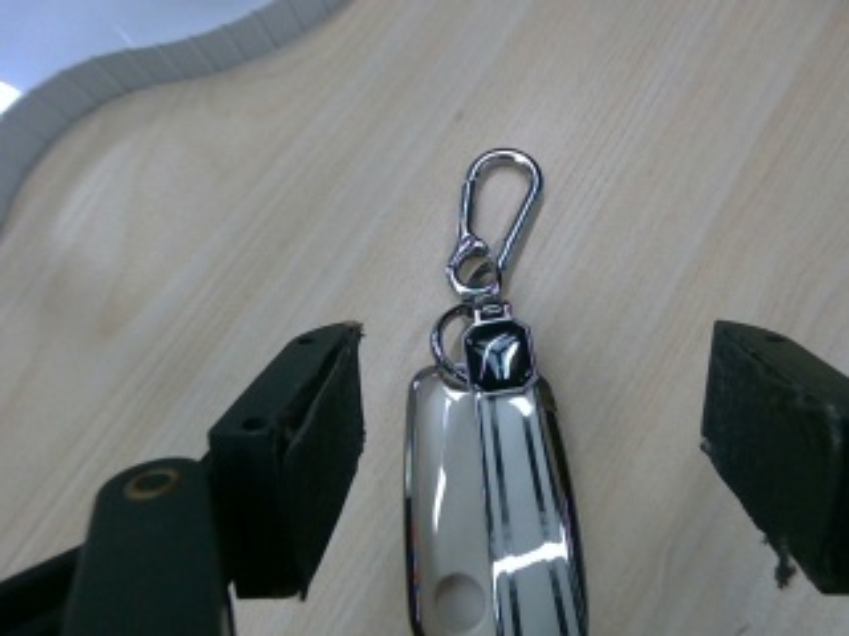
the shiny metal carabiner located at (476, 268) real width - 1.8 cm
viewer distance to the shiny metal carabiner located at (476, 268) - 15.3 cm
